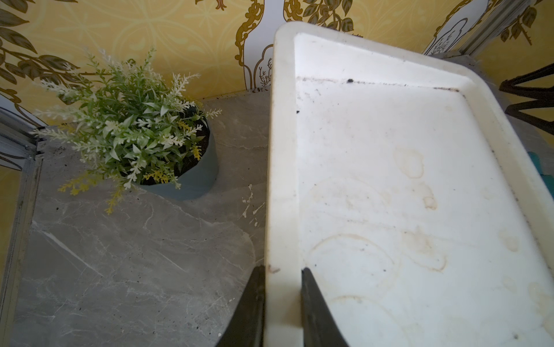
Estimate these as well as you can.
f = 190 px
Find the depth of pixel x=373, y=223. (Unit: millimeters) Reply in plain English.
Pixel x=373, y=223 appears at a camera distance of 121 millimeters.
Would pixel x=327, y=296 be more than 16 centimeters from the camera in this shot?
no
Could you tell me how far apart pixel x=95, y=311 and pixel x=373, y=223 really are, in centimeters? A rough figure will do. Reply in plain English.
A straight line from pixel x=95, y=311 to pixel x=373, y=223 would be 39 centimeters long.
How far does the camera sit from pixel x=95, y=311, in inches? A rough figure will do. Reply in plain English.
The depth of pixel x=95, y=311 is 11 inches.
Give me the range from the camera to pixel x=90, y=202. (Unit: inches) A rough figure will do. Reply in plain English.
The camera is separated from pixel x=90, y=202 by 13 inches.
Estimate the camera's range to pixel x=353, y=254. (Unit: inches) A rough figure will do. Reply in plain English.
Pixel x=353, y=254 sits 4 inches from the camera.
